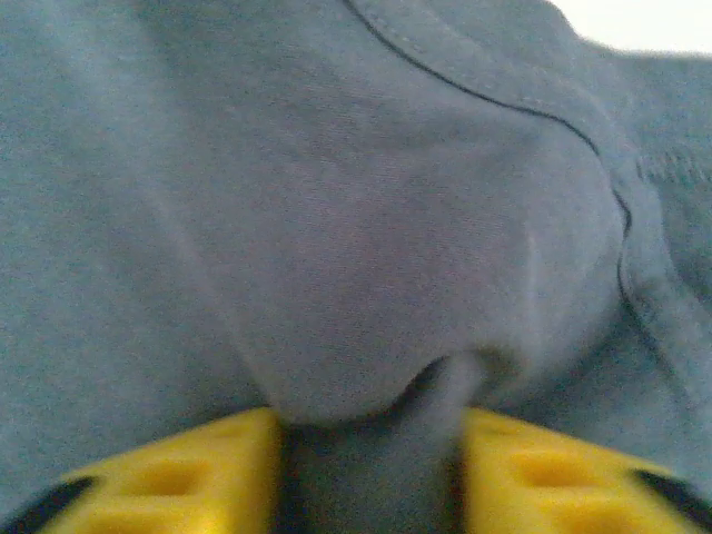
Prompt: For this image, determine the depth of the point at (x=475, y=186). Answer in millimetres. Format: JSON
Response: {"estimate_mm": 89}

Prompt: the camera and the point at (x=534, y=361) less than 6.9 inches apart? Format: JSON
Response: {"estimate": true}

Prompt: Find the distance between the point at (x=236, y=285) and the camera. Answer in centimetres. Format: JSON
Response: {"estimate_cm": 8.4}

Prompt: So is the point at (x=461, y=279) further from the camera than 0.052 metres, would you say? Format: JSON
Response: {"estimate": true}

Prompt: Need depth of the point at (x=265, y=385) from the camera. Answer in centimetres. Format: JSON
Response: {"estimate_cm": 8.5}

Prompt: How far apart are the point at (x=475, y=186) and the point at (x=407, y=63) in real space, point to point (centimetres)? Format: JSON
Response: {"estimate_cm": 3.0}

